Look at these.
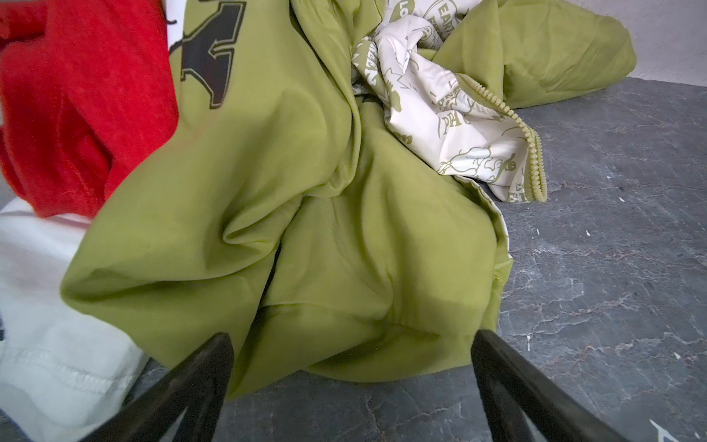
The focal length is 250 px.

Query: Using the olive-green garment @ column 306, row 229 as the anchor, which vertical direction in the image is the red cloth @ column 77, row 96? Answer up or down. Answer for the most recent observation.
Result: Up
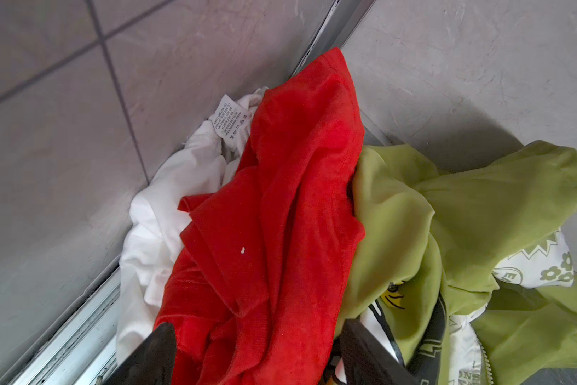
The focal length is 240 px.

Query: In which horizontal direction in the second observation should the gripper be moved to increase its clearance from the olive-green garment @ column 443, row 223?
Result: Left
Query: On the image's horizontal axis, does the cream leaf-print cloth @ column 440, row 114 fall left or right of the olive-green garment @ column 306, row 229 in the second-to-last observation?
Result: Right
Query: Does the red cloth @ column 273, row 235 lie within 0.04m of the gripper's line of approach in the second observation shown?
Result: Yes
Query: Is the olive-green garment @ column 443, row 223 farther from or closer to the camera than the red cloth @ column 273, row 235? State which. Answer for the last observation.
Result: Farther
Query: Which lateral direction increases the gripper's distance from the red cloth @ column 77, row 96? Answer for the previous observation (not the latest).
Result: Right
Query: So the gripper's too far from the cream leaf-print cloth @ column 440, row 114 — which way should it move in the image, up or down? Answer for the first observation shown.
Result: Up
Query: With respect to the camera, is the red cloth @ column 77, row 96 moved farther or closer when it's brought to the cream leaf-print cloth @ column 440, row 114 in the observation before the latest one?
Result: Farther
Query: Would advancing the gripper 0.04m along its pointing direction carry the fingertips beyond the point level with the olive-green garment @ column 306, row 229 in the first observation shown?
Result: No
